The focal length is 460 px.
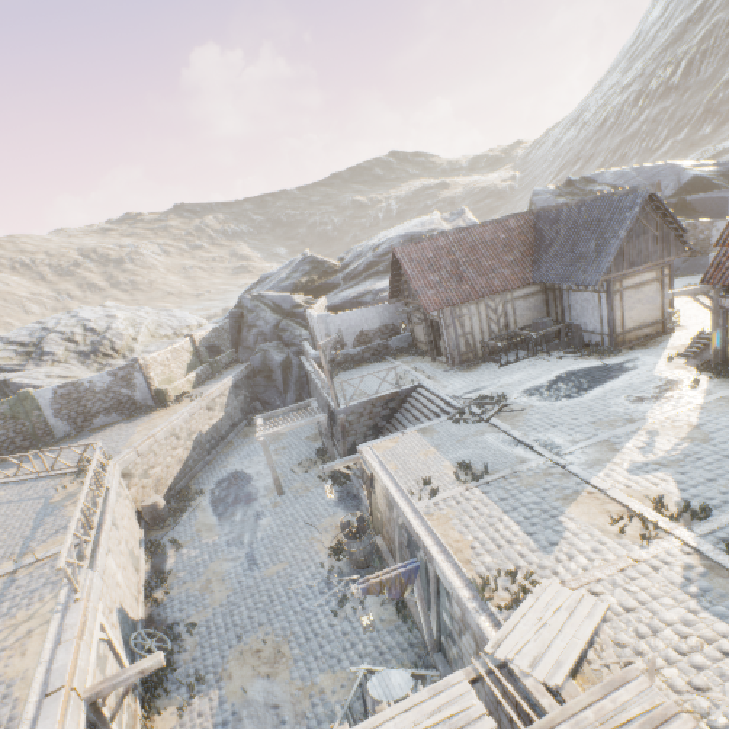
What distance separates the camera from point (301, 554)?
16319 mm

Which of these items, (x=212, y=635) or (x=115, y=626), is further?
(x=212, y=635)

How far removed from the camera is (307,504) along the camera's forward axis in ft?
64.3

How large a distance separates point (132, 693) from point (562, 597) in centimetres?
1122

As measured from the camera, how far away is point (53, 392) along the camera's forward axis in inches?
1049

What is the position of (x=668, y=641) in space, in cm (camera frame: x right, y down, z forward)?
(461, 419, 660)

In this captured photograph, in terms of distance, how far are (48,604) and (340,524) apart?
333 inches

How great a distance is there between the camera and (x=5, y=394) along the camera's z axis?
2812cm

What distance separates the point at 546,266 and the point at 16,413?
28871 millimetres

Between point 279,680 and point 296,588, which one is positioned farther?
point 296,588

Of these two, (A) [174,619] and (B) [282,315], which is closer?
(A) [174,619]

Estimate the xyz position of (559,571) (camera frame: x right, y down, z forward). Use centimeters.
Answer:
(372, 394, 844)

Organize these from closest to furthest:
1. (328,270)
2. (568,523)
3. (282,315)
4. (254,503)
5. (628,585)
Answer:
1. (628,585)
2. (568,523)
3. (254,503)
4. (282,315)
5. (328,270)

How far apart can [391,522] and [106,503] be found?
1050cm

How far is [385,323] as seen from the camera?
27425mm

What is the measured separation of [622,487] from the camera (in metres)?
10.4

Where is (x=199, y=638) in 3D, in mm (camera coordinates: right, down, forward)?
(-4972, 8285, 13498)

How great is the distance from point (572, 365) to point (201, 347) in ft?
84.4

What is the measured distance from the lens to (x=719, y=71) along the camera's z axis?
273 ft

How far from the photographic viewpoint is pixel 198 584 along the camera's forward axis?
632 inches

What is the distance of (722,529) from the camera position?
8471 millimetres

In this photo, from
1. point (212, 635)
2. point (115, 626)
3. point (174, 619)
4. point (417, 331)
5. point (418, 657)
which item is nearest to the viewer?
point (418, 657)

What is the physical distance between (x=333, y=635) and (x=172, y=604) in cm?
644
